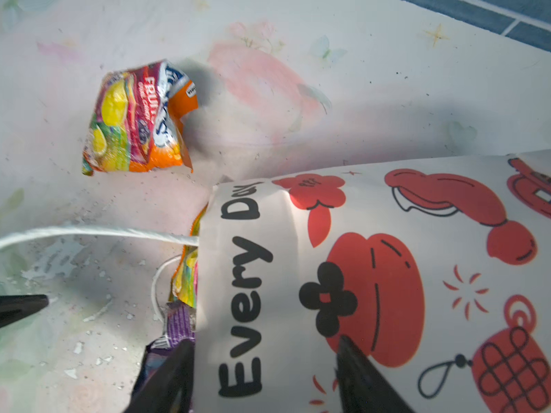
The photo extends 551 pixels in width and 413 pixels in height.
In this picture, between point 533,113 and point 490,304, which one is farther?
point 533,113

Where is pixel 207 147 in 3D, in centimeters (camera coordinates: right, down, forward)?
(-8.7, -7.0, 29.6)

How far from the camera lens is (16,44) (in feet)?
1.06

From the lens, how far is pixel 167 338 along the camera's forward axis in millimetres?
209

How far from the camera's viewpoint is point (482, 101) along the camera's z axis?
12.56 inches

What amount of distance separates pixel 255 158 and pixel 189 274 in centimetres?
15.2

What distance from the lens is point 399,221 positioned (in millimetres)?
109

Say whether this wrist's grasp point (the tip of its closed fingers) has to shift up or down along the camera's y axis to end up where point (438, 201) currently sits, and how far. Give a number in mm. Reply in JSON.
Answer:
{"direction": "up", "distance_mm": 57}

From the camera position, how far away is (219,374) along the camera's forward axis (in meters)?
0.08

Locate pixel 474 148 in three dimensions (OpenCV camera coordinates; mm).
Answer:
(243, -66, 304)

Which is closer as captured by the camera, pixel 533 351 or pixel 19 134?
pixel 533 351

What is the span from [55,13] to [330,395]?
0.54 metres

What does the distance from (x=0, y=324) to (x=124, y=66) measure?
311 mm

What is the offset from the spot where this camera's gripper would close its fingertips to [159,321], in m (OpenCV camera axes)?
(-0.124, 0.068, 0.158)

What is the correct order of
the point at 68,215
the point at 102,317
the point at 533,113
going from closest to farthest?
1. the point at 102,317
2. the point at 68,215
3. the point at 533,113

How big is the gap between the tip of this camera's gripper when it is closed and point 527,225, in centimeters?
13.0

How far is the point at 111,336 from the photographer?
0.24 m

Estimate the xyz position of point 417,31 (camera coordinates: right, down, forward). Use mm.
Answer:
(191, -223, 340)

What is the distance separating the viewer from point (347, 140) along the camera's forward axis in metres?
0.30

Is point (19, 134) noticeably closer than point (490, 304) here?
No

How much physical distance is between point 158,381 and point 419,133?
349 mm

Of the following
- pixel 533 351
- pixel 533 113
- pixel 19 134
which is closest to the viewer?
pixel 533 351

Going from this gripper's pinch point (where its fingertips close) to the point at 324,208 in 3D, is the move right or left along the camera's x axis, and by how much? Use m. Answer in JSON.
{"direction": "right", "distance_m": 0.029}

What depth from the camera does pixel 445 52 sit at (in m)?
0.33

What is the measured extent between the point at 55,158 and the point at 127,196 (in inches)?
4.42

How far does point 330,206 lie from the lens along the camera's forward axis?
0.363 ft
